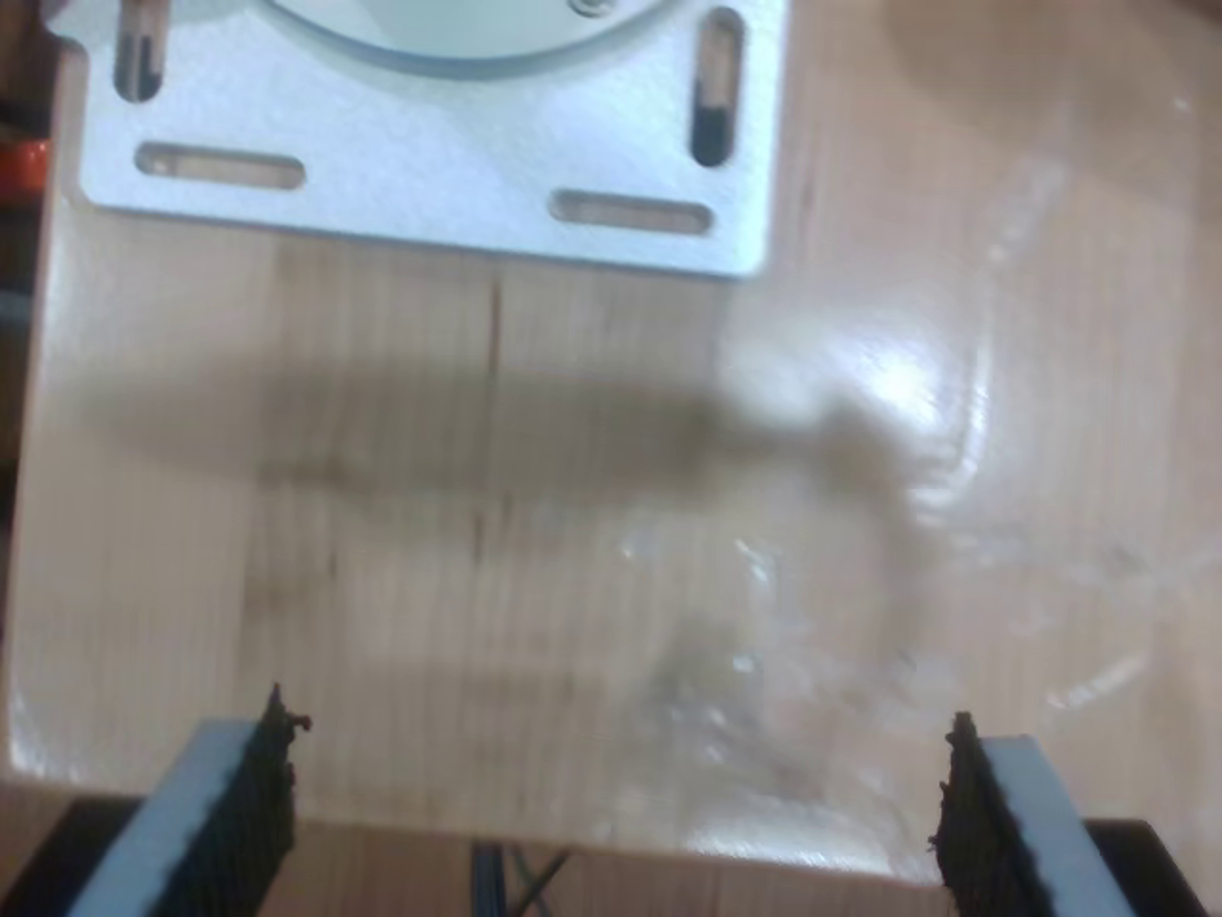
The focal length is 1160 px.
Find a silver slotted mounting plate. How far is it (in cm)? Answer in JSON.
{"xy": [442, 172], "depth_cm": 21.5}
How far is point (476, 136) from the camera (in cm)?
21.5
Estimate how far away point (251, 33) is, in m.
0.213
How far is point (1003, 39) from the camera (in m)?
0.222
